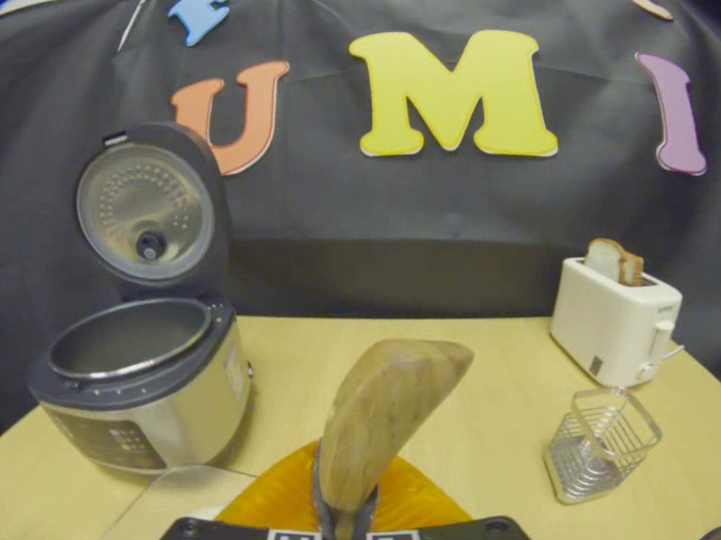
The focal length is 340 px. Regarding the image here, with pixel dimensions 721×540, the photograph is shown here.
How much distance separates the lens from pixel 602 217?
52.1cm

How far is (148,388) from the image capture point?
0.766ft

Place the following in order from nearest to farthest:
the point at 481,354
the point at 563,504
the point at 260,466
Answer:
the point at 563,504 < the point at 260,466 < the point at 481,354

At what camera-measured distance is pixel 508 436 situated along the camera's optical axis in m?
0.326

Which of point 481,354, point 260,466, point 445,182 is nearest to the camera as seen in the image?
point 260,466

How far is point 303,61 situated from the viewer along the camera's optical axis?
0.599 meters

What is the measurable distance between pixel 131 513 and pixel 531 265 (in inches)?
29.09

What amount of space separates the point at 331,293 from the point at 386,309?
117mm

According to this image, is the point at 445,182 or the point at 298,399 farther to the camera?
the point at 445,182

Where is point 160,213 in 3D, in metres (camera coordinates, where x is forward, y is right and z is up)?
(0.389, -0.254, 0.093)

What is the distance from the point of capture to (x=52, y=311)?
2.175 ft

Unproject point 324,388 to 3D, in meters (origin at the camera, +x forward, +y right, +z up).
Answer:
(0.444, -0.048, -0.183)

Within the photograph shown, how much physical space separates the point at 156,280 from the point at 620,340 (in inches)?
25.61

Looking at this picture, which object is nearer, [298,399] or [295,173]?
[298,399]

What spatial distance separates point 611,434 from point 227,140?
86.1 centimetres

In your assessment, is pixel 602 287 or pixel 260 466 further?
pixel 602 287

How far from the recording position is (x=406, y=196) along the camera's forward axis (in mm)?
614

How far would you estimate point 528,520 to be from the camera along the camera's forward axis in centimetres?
20.2

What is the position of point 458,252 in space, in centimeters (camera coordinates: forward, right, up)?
(61.5, 18.1, 4.1)

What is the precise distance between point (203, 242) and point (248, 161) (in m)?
0.360

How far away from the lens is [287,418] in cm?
37.9

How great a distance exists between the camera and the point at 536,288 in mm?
606

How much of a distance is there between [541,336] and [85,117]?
1.347 meters
